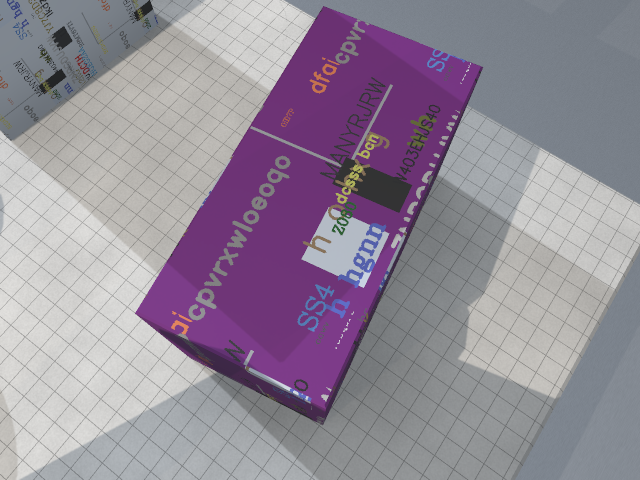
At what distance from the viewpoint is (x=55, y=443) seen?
0.720ft

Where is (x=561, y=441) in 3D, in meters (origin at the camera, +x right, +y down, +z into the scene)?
(0.459, 0.383, 1.084)

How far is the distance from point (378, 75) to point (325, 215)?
0.053 metres

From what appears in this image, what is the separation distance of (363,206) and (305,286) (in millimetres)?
30

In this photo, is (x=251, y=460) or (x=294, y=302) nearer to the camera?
(x=294, y=302)

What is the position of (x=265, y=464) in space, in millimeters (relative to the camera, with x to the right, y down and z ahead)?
(-21, 86, 217)

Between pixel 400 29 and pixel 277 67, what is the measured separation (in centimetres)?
125.5

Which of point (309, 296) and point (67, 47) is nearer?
point (309, 296)

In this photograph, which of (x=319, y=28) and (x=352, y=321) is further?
(x=319, y=28)

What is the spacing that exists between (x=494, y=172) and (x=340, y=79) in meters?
0.107

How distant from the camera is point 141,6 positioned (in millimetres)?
275

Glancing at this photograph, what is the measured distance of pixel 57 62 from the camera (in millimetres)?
258

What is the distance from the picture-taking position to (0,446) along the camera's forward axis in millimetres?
219

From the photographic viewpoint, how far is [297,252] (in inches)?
6.53

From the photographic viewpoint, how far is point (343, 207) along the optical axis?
171 mm

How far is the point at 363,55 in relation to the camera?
0.191 metres

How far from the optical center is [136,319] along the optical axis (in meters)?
0.237
